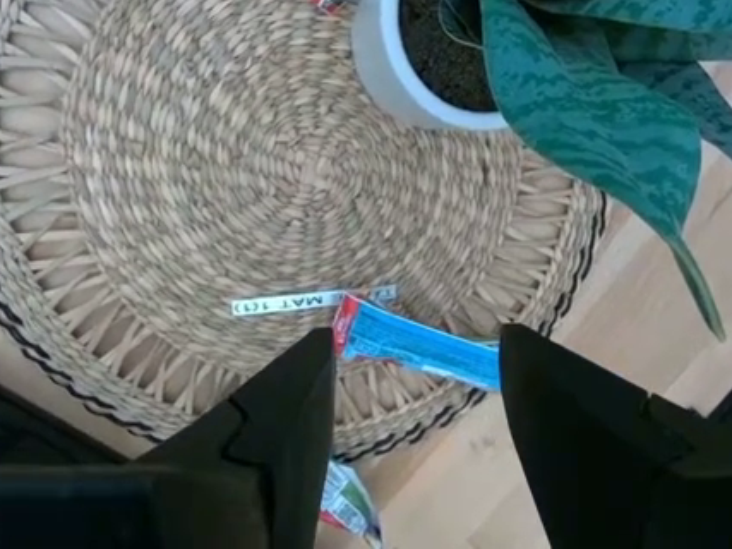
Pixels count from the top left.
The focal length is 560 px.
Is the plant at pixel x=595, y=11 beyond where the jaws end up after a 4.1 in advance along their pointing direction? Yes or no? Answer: no
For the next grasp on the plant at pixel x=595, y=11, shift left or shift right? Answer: right
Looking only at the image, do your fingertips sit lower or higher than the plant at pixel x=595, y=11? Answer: lower
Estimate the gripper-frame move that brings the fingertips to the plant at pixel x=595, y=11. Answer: 2.2 in right; 2.5 in up; 3.0 in forward
